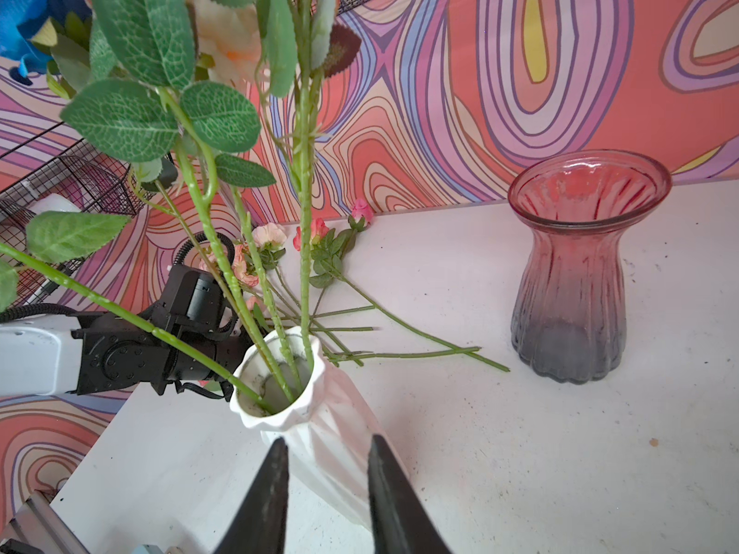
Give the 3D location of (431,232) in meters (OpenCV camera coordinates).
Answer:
(0.114, -0.081, 0.634)

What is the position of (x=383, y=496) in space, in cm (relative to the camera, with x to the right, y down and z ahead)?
(0.3, 4.6, 7.1)

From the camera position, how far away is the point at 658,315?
41.1 cm

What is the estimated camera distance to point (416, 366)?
44.7 cm

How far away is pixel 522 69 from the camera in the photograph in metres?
0.523

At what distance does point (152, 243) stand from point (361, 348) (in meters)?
0.570

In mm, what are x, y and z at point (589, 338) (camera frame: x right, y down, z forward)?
(204, 55, 331)

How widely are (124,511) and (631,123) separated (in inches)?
36.93

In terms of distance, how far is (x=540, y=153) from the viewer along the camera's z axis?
0.596 meters

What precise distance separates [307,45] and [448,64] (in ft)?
1.660

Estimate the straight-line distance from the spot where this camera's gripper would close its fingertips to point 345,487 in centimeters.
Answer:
17.3

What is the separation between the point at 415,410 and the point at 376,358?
94 millimetres

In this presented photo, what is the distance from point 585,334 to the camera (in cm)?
32.8

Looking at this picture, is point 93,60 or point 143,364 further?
point 143,364

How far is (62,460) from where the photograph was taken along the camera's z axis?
0.518m

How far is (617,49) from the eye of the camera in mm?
484

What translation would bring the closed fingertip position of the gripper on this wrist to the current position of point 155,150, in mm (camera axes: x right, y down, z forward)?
(-79, -103, 31)

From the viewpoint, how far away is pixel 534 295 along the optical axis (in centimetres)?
34.7

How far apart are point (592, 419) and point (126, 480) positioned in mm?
644

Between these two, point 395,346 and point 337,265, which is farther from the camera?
point 337,265

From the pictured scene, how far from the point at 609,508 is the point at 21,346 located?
0.505m

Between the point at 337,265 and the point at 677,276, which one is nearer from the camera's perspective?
the point at 677,276

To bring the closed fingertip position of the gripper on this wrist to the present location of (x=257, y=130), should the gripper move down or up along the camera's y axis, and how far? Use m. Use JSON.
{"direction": "up", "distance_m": 0.106}

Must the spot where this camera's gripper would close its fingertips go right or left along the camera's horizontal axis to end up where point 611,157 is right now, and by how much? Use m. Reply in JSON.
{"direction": "right", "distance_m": 0.207}

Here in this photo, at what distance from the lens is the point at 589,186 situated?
0.987 ft

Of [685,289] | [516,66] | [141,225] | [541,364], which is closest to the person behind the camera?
[541,364]

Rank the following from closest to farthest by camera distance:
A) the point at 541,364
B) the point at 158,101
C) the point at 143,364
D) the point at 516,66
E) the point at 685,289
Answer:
the point at 158,101, the point at 143,364, the point at 541,364, the point at 685,289, the point at 516,66
